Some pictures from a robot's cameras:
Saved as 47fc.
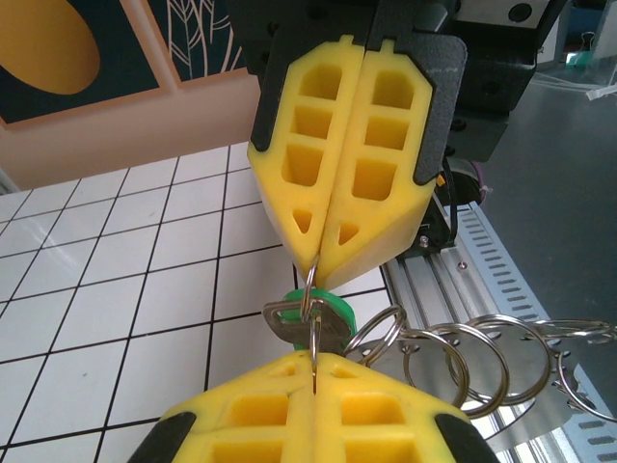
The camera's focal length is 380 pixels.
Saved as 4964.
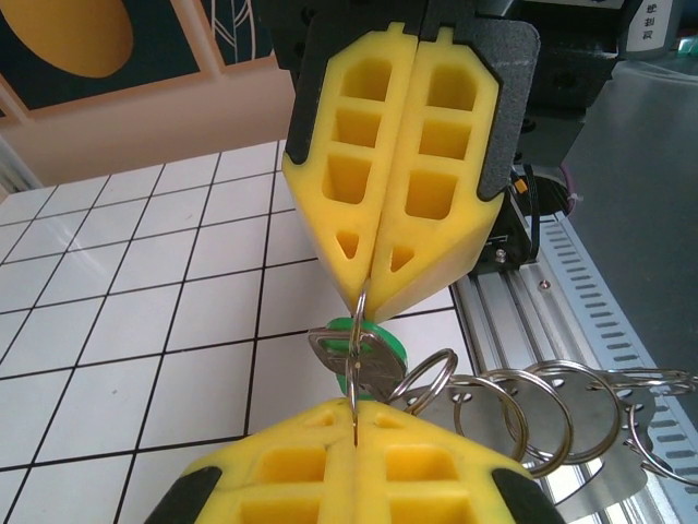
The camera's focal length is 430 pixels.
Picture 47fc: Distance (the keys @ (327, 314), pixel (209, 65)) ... 0.684 m.
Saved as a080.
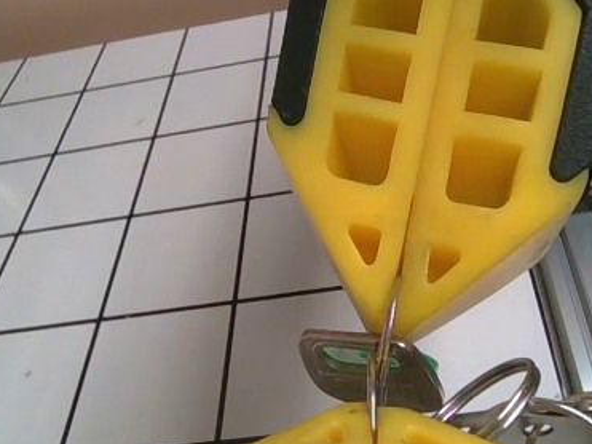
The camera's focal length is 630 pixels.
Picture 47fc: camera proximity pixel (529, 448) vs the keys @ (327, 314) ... The keys @ (327, 314).
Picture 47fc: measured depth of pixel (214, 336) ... 0.417 m.
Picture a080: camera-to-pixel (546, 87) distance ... 0.091 m.
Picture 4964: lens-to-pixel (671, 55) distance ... 0.640 m.
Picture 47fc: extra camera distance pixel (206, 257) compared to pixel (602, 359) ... 0.186 m.
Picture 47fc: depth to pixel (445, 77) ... 0.098 m.
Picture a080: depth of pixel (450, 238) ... 0.095 m.
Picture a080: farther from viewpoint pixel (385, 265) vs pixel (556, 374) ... Pixel (556, 374).
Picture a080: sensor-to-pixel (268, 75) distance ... 0.622 m.
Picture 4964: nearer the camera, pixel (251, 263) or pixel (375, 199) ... Pixel (375, 199).
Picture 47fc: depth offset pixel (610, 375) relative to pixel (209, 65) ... -0.366 m.
